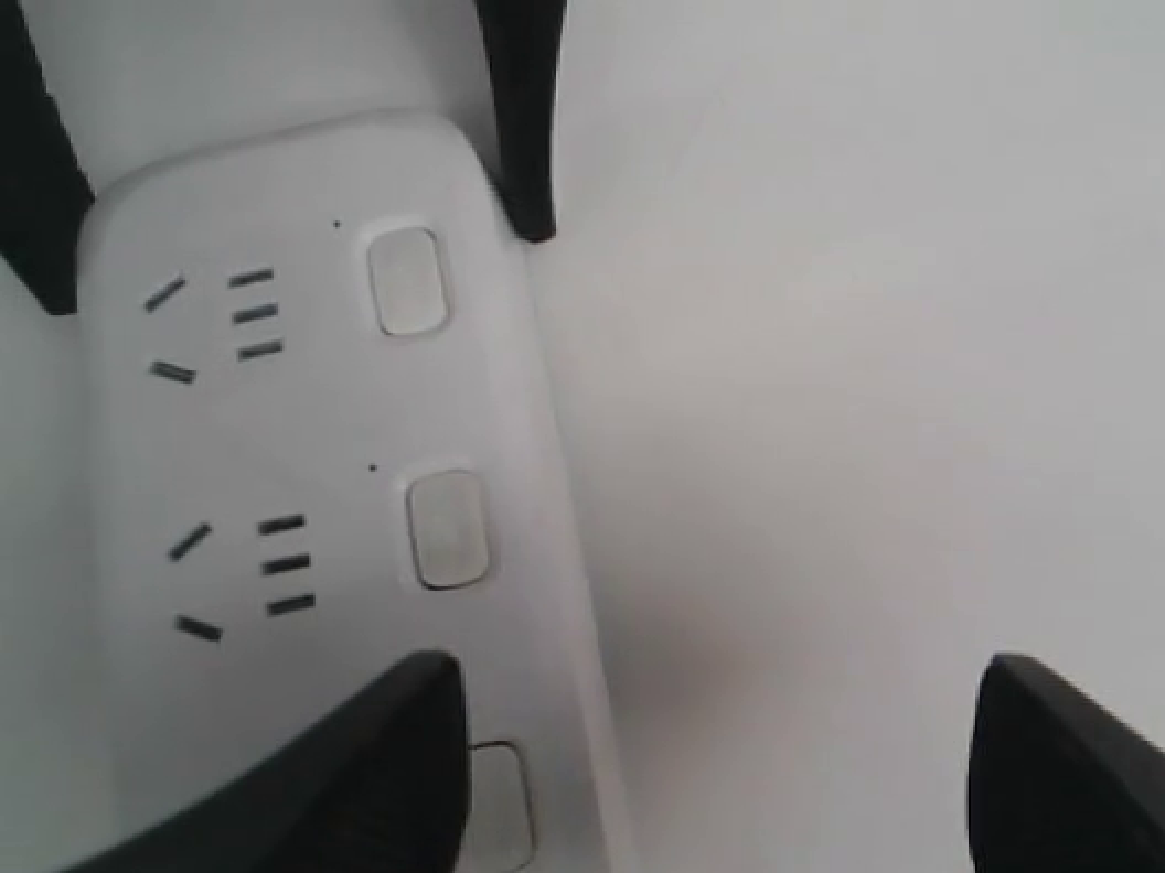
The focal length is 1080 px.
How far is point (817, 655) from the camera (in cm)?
18.5
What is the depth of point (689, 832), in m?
0.180
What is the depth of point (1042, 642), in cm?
18.3
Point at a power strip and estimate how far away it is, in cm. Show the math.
Position in the image: (332, 486)
Opposite edges: (103, 625), (580, 564)
Span in pixels = √((580 − 103)² + (625 − 564)²) = 481 px
True span ≈ 7.3 cm
Distance = focal length × true span ÷ span in pixels = 1080 × 7.3 ÷ 481 = 16.4 cm
